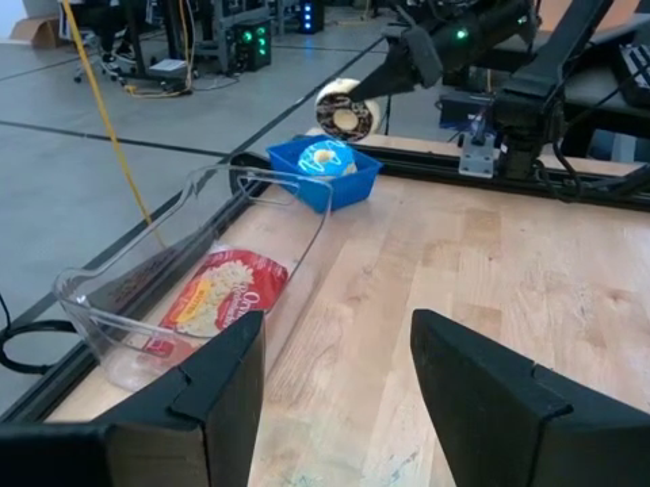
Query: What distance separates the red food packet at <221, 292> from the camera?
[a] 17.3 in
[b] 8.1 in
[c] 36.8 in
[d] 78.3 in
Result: a
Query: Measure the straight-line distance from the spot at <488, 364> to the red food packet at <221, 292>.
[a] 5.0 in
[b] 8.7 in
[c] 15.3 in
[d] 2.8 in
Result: c
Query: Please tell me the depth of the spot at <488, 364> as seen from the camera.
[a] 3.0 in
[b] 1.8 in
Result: a
